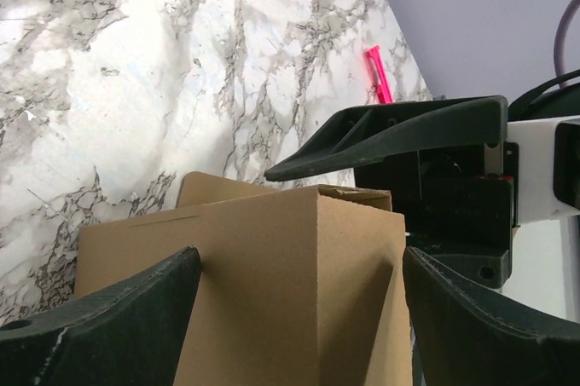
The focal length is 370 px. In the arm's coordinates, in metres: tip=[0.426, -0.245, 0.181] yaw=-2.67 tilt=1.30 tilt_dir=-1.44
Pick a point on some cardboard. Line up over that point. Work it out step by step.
Cardboard: pixel (298, 340)
Going straight down, the gripper lands at: (300, 255)
Offset right in the picture: about -0.018 m
Offset up in the picture: about -0.031 m
Picture right, in the arm's axes = (cos(yaw), sin(yaw)) = (cos(-2.67), sin(-2.67)) = (-0.891, -0.454)
Picture up, in the arm's axes = (-sin(yaw), cos(yaw)) = (0.454, -0.891)
Move = offset right * picture right + offset up * picture up = -0.018 * (-0.891, -0.454) + (-0.031) * (0.454, -0.891) = (0.002, 0.036) m
Goal = tip + move = (0.426, -0.245) + (0.002, 0.036) = (0.428, -0.209) m
Distance to move = sqrt(0.002^2 + 0.036^2) = 0.036 m
Already lined up (within 0.02 m)? 0.036 >= 0.02, so no
